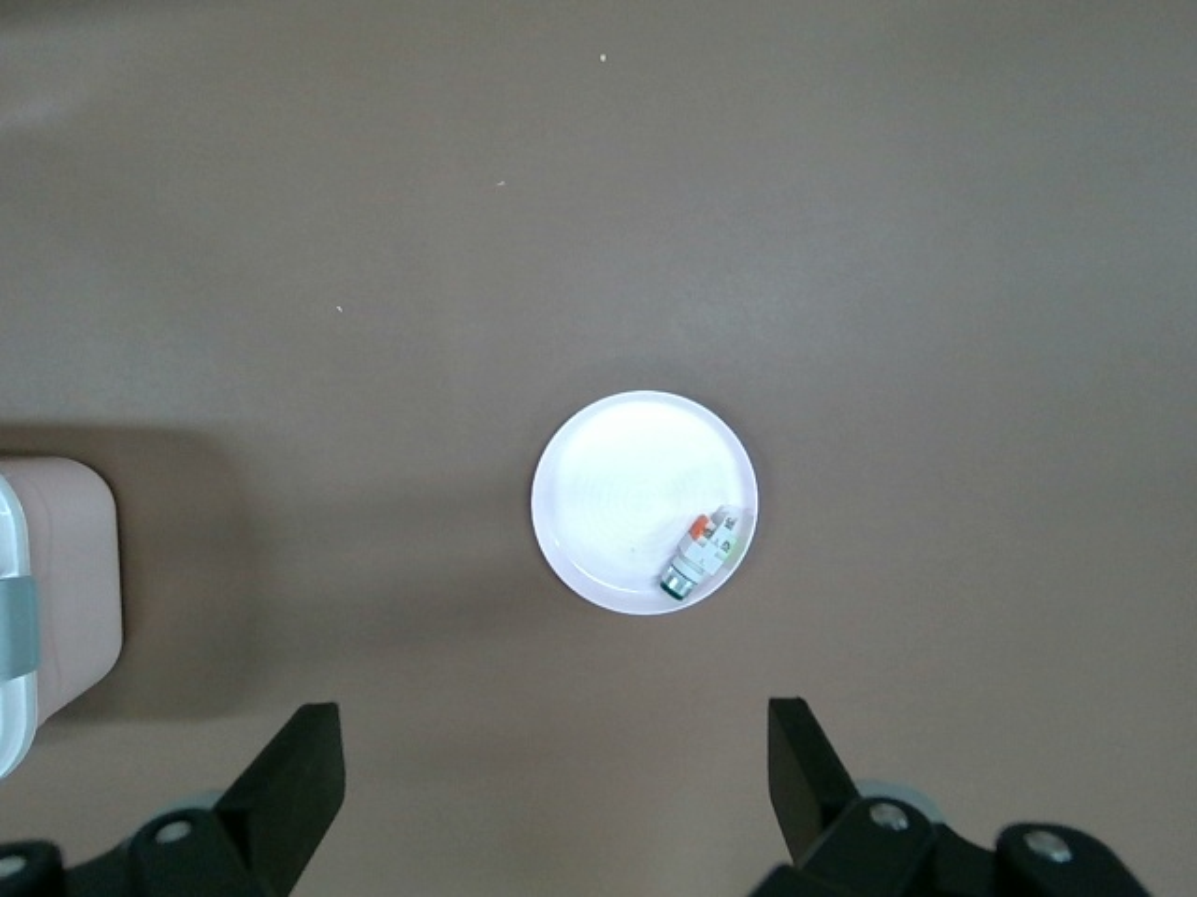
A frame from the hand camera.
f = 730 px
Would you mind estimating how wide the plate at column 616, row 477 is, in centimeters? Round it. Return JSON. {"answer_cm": 18}
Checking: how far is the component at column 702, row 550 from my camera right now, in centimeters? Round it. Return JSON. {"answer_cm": 57}
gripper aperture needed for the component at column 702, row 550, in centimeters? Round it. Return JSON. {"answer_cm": 4}
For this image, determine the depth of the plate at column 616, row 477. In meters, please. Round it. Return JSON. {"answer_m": 0.60}
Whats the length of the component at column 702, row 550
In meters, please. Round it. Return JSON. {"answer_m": 0.09}
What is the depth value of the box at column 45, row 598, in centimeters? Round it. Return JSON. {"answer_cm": 50}
